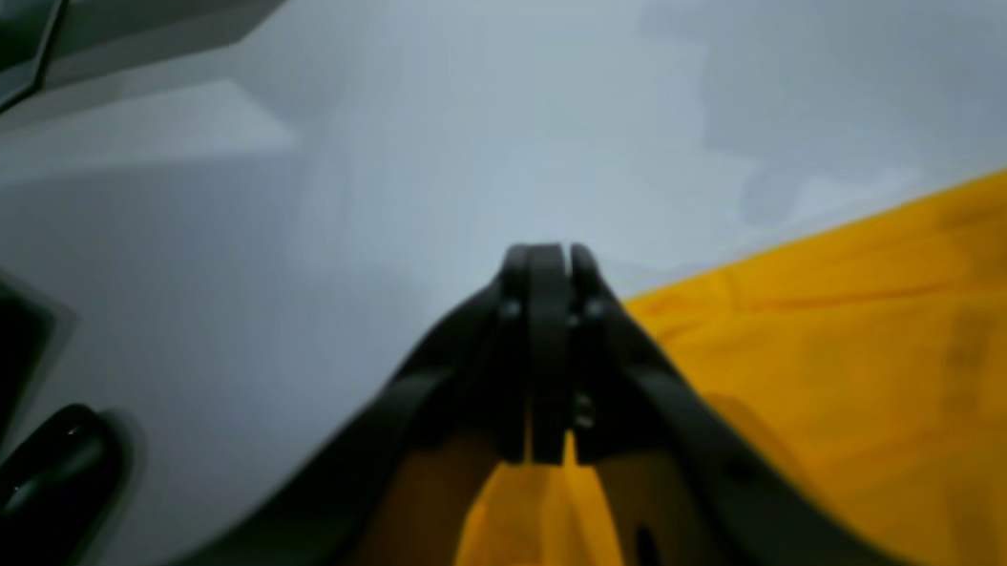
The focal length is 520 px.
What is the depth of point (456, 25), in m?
0.29
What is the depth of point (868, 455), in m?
0.17
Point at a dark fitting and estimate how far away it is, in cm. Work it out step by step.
Position in the image: (49, 498)
Edge pixels: (1, 467), (100, 528)
Size in the image = sqrt((100 - 1)^2 + (528 - 467)^2) = 116 px
Actual size ≈ 6.8 cm
Depth = focal length * actual size / size in the image = 520 * 6.8 / 116 = 30.5 cm
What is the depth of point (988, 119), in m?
0.18
